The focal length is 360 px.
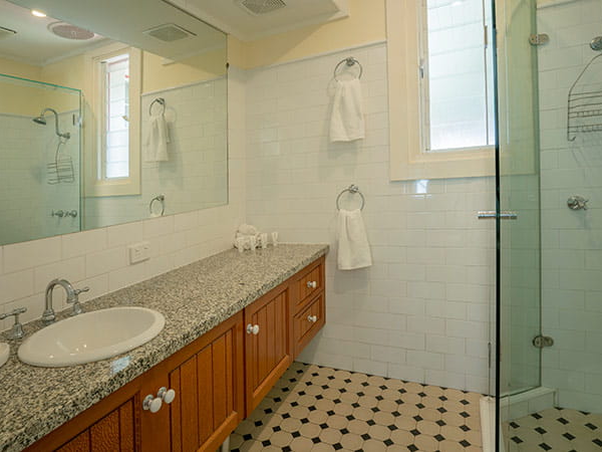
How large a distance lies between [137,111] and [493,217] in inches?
79.6

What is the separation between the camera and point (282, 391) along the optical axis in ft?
7.35

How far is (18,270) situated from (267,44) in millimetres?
2140

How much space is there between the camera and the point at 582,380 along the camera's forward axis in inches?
52.4

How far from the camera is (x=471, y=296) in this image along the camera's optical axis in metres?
2.18

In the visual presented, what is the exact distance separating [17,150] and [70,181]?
0.70ft

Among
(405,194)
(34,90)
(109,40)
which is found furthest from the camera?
(405,194)

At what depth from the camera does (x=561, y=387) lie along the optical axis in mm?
1361

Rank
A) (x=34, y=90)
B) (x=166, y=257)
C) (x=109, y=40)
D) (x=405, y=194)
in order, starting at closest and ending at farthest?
(x=34, y=90)
(x=109, y=40)
(x=166, y=257)
(x=405, y=194)

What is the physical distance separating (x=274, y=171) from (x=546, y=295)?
181 cm

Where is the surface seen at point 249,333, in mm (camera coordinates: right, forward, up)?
(-225, 1552, -471)

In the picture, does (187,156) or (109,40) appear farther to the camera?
(187,156)

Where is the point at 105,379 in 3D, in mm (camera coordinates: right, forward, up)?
(-472, 861, -370)

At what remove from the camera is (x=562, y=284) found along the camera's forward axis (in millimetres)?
1451

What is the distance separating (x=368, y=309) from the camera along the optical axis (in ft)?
7.96

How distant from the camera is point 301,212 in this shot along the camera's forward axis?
256cm

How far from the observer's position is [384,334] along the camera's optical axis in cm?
239

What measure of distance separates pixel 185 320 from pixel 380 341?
159 cm

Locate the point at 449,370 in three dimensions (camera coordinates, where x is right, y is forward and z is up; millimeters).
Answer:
(947, 2254, -915)

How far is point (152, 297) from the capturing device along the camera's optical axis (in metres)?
1.49

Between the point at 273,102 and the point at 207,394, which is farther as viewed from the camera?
the point at 273,102

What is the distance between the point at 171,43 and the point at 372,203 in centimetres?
151

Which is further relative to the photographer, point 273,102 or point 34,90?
point 273,102
